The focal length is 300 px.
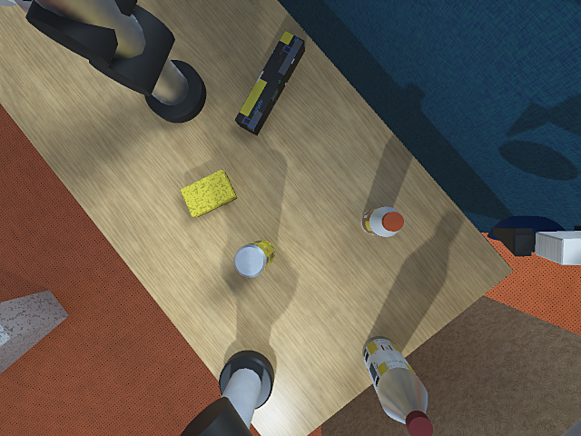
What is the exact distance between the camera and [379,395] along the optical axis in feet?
1.452

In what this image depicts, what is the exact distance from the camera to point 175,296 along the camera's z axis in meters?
0.617

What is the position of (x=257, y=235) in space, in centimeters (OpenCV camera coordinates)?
(-6.7, 3.6, 60.9)

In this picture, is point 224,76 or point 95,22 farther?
point 224,76

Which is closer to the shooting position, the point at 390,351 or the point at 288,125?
the point at 390,351

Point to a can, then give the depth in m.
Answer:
[253,258], 0.474 m

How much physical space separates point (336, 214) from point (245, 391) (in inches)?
13.89

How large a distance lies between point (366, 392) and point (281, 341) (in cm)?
44.3

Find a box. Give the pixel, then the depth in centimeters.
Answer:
(270,83), 57.5 centimeters

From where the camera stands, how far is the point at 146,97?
1.944 feet

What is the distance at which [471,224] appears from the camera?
58.3cm

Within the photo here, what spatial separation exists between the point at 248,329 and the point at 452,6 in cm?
64.2

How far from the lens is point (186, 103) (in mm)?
587

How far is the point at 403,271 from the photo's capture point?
1.935 ft

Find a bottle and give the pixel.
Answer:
(382, 222)

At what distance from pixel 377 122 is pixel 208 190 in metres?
0.360

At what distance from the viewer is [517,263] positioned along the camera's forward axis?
1435 mm

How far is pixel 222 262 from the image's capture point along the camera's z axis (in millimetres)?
612

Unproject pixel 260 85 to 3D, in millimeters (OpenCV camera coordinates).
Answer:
(-57, -253, 576)

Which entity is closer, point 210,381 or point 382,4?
point 382,4
